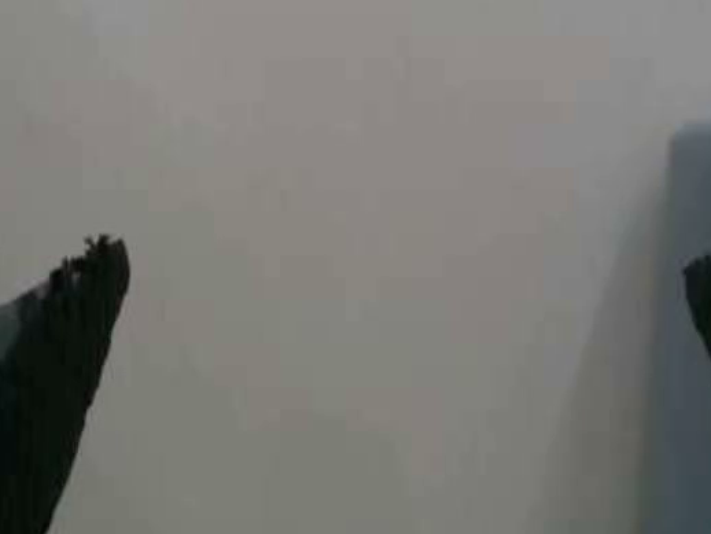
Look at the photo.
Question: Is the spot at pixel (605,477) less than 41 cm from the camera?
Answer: no

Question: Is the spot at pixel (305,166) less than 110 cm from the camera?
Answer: yes

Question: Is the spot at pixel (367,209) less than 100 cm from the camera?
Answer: yes

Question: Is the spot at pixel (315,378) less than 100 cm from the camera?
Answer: yes

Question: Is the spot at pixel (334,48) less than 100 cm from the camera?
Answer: yes

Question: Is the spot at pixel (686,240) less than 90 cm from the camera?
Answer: yes

